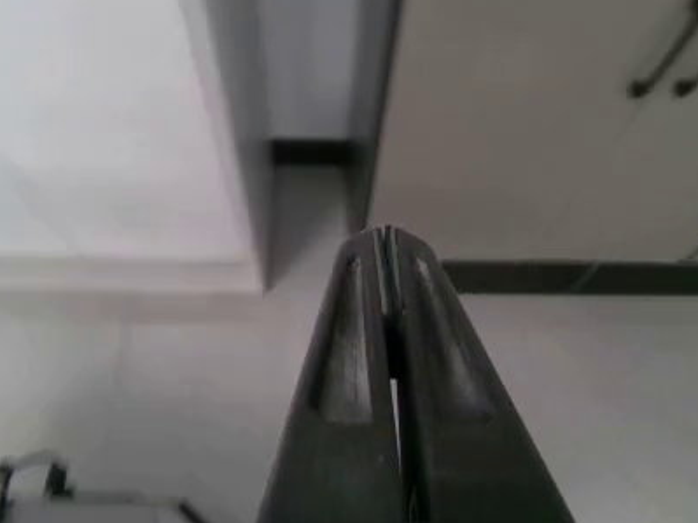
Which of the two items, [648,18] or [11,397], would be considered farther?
[11,397]

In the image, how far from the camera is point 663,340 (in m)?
1.141

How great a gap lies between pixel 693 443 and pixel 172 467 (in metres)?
0.983

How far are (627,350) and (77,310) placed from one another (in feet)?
3.482

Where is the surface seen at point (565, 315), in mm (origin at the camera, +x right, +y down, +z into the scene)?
(429, 108, 1139)

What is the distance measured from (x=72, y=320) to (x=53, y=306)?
1.83 inches

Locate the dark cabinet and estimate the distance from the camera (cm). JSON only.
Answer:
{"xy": [574, 123], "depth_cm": 68.0}

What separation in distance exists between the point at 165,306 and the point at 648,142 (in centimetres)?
83.7

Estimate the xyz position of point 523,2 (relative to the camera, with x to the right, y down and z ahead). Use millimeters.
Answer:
(155, -231, 516)

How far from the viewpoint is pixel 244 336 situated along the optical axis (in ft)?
3.496

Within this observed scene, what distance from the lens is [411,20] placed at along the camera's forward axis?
51.9 centimetres

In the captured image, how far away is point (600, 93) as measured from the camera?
2.086 ft

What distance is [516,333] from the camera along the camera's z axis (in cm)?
111.6

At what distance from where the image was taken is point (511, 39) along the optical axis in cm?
55.4

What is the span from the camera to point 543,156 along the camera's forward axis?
73.8 centimetres

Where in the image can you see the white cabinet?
(14,140)

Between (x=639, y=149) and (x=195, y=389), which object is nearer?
(x=639, y=149)

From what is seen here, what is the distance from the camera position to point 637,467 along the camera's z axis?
3.508 ft
